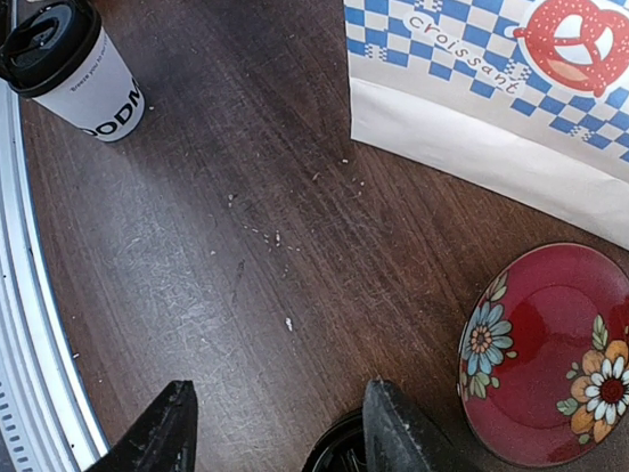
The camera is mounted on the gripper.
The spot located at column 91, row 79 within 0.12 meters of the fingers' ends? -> No
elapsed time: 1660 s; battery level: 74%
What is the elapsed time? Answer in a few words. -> 1660 s
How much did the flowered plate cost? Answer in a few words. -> Can't tell from the photo.
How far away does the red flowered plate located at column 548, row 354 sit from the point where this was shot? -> Around 0.205 meters.
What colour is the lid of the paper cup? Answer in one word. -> Black
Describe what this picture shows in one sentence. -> A dark wooden table holds a lidded paper cup, a checkered paper bag with a pretzel design, a flowered plate and a partly visible black round object, with two black gripper fingers at the bottom edge.
